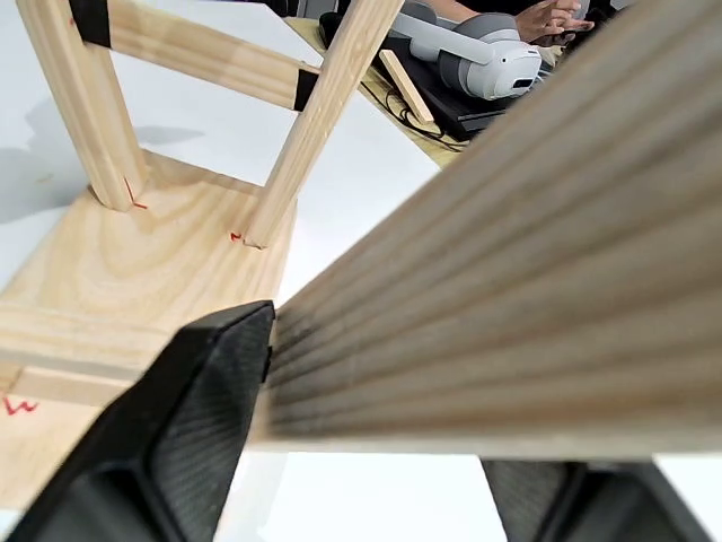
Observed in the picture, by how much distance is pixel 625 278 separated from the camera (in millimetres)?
44

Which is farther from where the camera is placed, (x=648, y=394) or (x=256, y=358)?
(x=256, y=358)

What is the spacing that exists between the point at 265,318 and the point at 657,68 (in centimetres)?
8.6

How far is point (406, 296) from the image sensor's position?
0.070 metres

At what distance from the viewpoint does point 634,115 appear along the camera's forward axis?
40mm

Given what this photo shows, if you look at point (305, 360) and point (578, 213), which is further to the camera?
point (305, 360)

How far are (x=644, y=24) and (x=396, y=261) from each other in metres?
0.049

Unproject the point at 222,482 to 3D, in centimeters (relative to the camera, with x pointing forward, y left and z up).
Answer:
(7.1, 2.9, -3.9)

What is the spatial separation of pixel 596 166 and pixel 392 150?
38.6 centimetres

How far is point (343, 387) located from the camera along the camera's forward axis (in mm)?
79

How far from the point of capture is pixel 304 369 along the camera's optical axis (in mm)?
90

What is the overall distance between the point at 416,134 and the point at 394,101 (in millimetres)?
73

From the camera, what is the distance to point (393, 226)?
0.076m

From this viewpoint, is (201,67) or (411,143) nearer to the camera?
(201,67)

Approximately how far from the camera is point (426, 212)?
69mm

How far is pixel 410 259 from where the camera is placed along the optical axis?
7.0 centimetres

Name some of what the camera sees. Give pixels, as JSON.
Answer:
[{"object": "slanted leg", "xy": [509, 260]}]

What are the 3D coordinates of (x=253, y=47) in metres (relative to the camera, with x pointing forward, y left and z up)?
(0.167, 0.052, 0.119)
